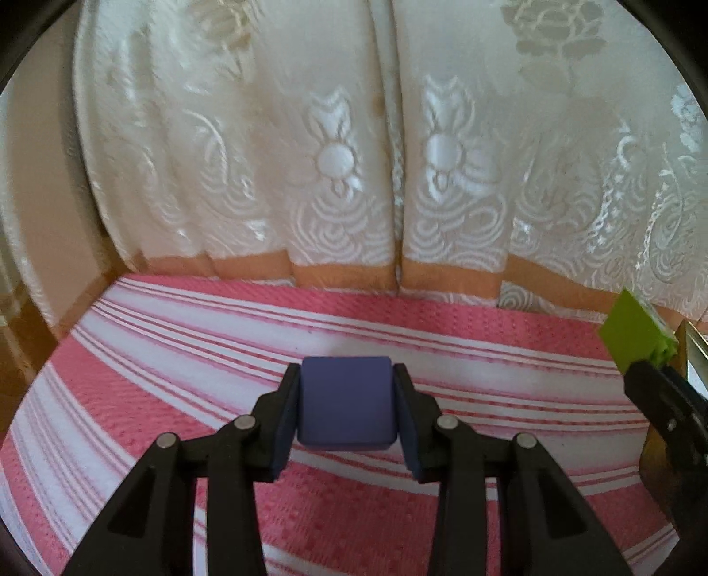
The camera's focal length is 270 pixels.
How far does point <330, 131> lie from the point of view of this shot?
about 15 cm
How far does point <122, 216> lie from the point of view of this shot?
about 24 cm
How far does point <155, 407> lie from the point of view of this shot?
about 15 cm
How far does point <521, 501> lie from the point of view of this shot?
about 4 cm
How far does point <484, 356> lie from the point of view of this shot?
about 18 cm
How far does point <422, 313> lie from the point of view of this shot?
about 22 cm
